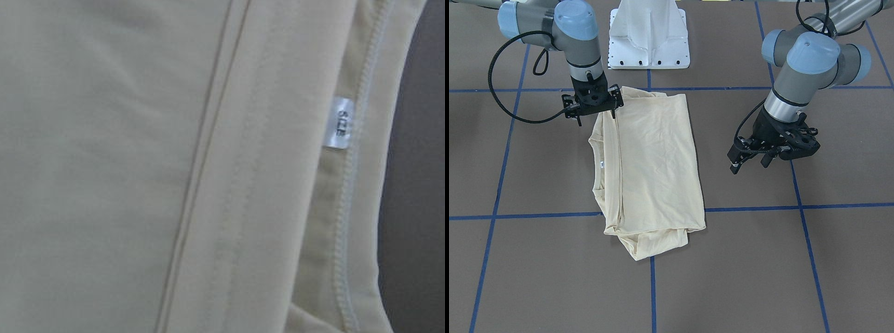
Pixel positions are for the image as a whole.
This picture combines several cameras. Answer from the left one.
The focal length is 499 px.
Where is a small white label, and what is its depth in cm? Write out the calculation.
Location: (339, 121)
Edges: (335, 148), (345, 98)
Apparent size = √((345 − 335)² + (148 − 98)²) = 51 px
Physical size ≈ 2.0 cm
Depth = focal length × physical size / apparent size = 499 × 2.0 / 51 = 19.6 cm
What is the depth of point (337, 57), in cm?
19.1
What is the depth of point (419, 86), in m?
0.200
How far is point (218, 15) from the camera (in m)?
0.196
